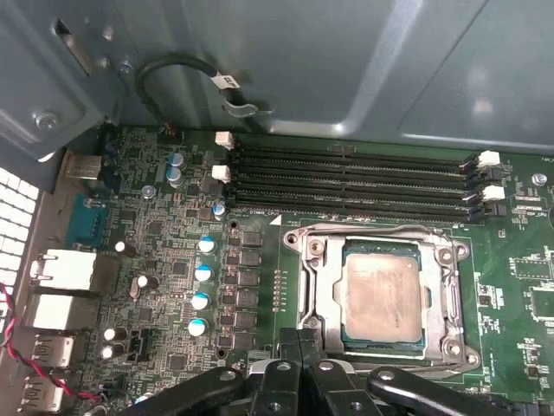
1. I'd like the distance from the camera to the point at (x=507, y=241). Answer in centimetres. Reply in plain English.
From the viewpoint of this photo, the point at (x=507, y=241) is 19.2 centimetres away.
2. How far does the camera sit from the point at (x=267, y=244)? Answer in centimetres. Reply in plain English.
The camera is separated from the point at (x=267, y=244) by 18.7 centimetres.
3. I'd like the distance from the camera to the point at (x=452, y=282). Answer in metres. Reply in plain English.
From where the picture was taken, the point at (x=452, y=282) is about 0.179 metres away.
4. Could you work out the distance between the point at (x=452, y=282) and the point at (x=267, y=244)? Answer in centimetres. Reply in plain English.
The segment joining the point at (x=452, y=282) and the point at (x=267, y=244) has a length of 9.9 centimetres.
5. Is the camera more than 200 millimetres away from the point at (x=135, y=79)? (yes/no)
no
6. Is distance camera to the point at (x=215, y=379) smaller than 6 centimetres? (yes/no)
no
